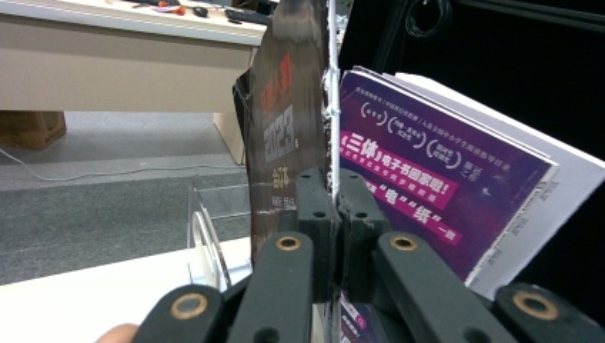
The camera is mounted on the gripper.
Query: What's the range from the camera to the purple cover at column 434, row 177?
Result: 9.2 inches
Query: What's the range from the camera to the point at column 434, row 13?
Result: 43.9 inches
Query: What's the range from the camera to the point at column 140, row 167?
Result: 63.3 inches
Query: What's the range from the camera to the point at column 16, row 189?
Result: 50.6 inches
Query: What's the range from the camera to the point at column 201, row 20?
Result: 51.8 inches
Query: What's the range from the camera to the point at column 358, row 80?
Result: 11.5 inches
